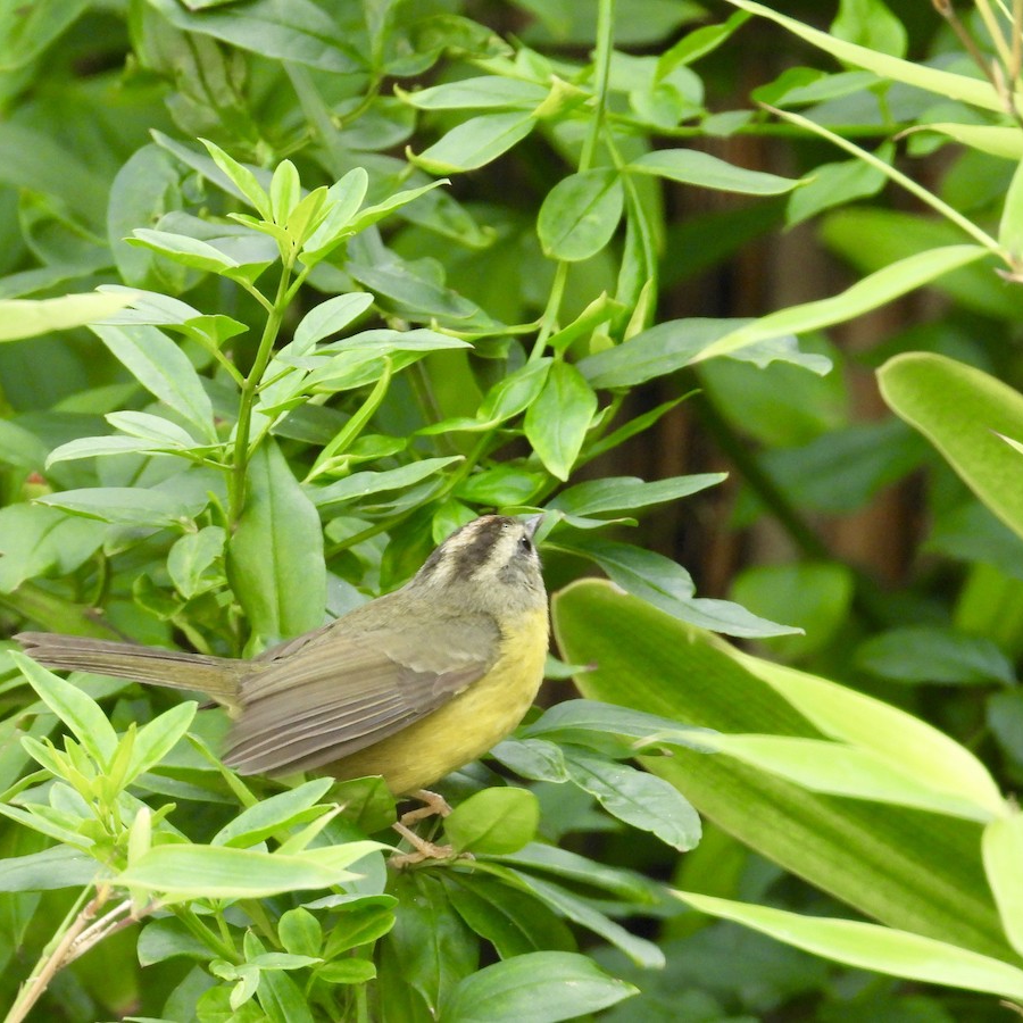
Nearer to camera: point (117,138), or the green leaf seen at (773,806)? That would be the green leaf seen at (773,806).
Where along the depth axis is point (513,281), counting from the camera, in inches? About 23.6 in from the camera.
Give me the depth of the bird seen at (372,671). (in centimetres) Somewhere near 48.2 cm.
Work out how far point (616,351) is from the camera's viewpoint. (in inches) Around 17.8 in.
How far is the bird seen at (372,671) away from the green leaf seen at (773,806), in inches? Around 3.5 in.
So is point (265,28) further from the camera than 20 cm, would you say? yes
